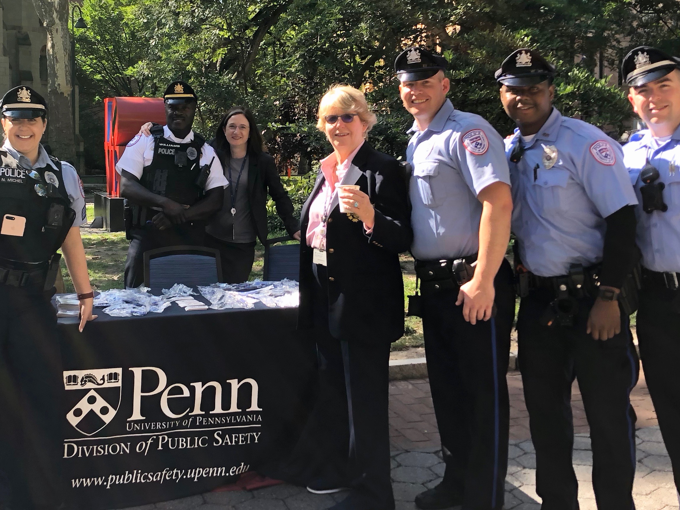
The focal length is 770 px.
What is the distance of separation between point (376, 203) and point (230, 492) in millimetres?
1690

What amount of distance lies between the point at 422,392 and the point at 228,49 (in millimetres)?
10224

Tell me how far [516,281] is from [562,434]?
0.68 meters

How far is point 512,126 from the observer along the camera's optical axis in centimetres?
1070

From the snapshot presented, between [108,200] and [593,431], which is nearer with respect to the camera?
[593,431]

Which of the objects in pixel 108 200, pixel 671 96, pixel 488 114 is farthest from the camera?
pixel 108 200

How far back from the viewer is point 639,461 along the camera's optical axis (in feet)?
14.5

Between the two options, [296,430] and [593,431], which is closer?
[593,431]

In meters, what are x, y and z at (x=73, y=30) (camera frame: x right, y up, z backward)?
(-7.28, 6.12, -20.77)

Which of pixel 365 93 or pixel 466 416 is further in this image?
pixel 365 93

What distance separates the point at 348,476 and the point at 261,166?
8.23 ft

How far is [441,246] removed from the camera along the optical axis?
336cm

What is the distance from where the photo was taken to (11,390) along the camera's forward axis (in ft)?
11.1

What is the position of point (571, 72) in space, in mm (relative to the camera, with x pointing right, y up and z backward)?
(2651, 2099, -9106)

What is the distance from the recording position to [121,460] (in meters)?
3.72

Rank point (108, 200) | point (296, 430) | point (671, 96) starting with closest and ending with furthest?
point (671, 96)
point (296, 430)
point (108, 200)

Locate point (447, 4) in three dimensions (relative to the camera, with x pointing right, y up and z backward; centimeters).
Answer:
(139, 326, -1019)

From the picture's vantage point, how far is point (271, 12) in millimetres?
13872

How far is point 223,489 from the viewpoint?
13.0 ft

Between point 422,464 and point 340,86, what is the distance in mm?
2155

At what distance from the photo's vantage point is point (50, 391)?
345 centimetres

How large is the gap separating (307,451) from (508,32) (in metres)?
6.83

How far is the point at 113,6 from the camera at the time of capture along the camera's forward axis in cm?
3599
